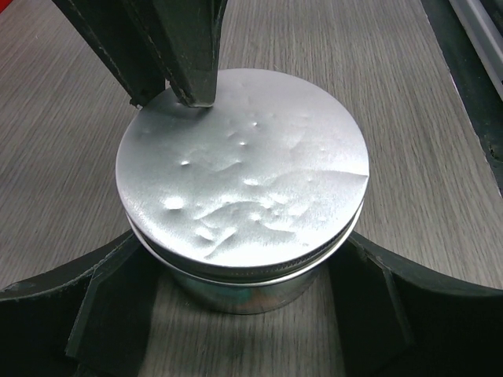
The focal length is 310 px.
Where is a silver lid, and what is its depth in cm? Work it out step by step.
Location: (247, 182)
Edge pixels: (116, 168), (368, 168)
Size in the image = 368 − 116 = 252 px
Physical size ≈ 7.7 cm
Depth = focal length × physical size ÷ size in the image = 310 × 7.7 ÷ 252 = 9.5 cm
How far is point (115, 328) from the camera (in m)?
0.095
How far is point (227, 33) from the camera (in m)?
0.256
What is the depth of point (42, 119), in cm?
20.1
